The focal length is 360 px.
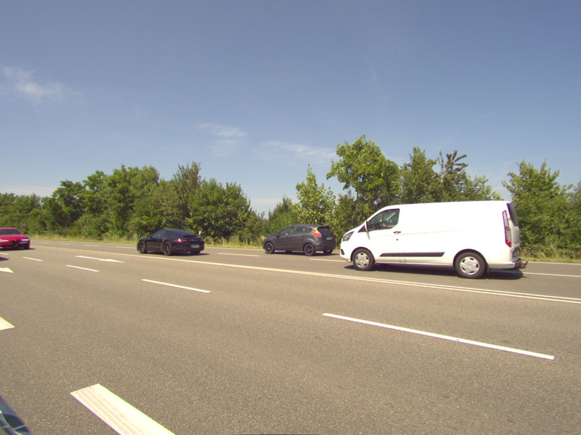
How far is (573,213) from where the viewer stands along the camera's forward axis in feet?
27.1

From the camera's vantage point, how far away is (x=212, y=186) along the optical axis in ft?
109

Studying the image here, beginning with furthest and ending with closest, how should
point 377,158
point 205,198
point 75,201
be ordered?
1. point 75,201
2. point 205,198
3. point 377,158

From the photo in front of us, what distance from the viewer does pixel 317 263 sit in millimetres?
13900

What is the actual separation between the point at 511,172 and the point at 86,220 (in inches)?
2020

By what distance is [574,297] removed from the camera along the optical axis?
7008 mm

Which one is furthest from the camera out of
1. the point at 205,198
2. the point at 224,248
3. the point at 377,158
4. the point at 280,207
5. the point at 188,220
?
the point at 188,220

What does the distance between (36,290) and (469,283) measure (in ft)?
34.4

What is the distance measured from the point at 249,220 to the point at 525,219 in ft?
81.7

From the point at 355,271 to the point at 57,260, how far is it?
45.7ft

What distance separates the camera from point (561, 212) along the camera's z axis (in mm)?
8384

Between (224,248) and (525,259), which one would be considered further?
(224,248)

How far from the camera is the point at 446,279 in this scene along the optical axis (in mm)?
9443

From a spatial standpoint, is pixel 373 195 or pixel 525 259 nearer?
pixel 525 259

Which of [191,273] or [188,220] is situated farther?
[188,220]

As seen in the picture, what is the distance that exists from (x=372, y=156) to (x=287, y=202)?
8825mm

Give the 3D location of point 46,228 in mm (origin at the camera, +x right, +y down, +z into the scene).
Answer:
(-43564, 1844, 63020)

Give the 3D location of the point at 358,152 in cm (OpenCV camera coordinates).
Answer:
(438, -408, 2363)

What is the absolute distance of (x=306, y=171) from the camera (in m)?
26.3

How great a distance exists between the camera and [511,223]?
29.0 ft

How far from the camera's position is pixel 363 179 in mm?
23967

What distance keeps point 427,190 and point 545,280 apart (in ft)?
42.7

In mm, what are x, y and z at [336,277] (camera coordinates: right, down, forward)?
(1241, 1590, 10000)
